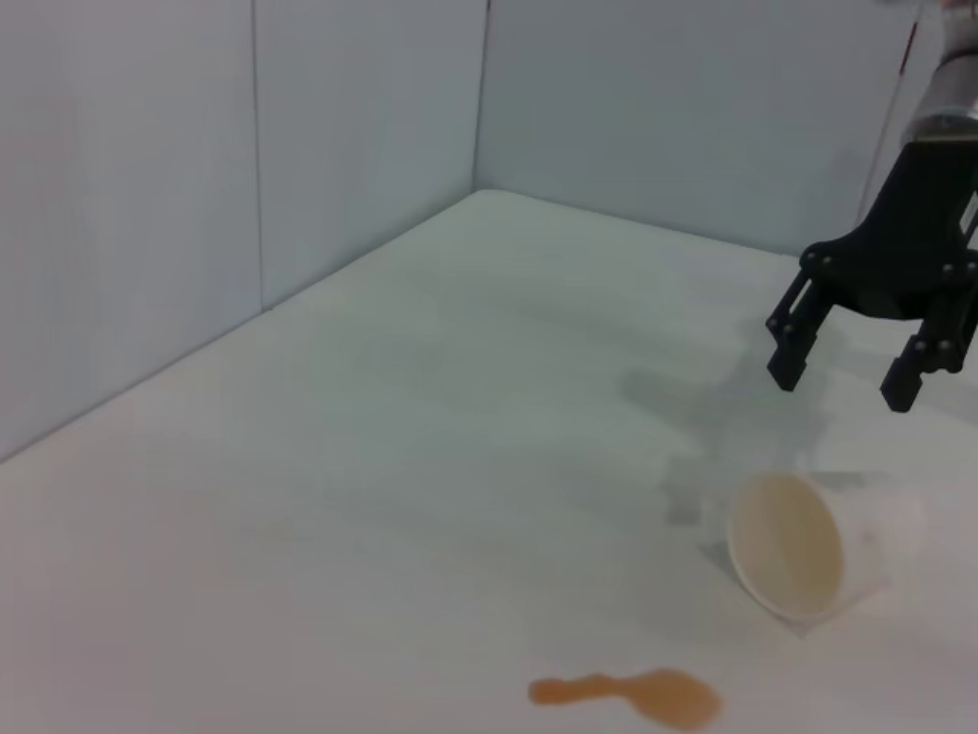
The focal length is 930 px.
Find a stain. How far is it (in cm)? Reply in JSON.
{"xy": [630, 696], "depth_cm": 41.3}
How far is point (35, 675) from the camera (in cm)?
38.9
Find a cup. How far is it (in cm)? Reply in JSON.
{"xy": [795, 545], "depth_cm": 46.5}
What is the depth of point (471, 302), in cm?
75.3
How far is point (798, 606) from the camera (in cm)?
46.2
